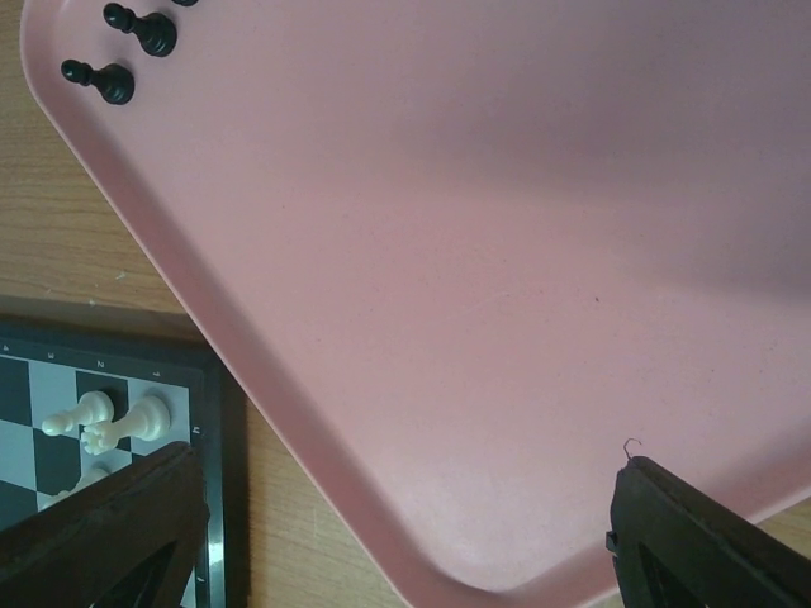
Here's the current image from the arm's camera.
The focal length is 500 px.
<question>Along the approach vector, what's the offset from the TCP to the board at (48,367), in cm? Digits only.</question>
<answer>11.2</answer>
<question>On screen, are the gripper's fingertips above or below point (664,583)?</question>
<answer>above</answer>
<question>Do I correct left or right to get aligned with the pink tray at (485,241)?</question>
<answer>right</answer>
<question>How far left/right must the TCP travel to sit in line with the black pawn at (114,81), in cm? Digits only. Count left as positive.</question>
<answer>+12.0</answer>
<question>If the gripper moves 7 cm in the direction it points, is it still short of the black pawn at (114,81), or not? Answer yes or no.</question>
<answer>yes</answer>
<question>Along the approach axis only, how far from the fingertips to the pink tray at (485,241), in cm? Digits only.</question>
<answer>7.9</answer>
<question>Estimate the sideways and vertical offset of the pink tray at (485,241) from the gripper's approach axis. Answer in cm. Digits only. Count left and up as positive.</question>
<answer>[-2.3, +2.2]</answer>
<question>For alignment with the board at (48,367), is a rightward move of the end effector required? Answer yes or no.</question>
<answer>no</answer>
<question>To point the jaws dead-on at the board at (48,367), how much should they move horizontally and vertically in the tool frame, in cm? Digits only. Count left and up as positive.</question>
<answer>[+16.3, -5.0]</answer>
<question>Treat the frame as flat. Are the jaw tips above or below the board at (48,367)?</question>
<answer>below</answer>
